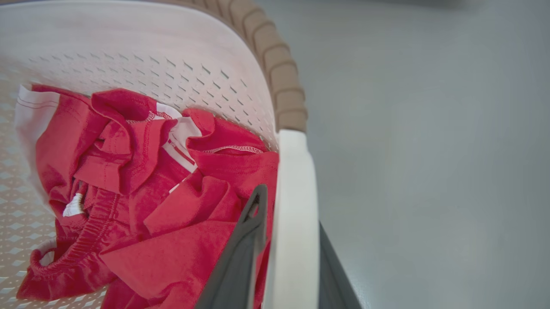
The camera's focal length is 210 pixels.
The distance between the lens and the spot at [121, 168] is 16.7 cm.
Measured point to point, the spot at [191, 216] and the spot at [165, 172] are 5.0 cm apart.
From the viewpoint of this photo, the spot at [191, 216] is 14.4 cm away.
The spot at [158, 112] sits 17.0 cm from the camera.
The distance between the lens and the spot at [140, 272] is 13.2 cm.
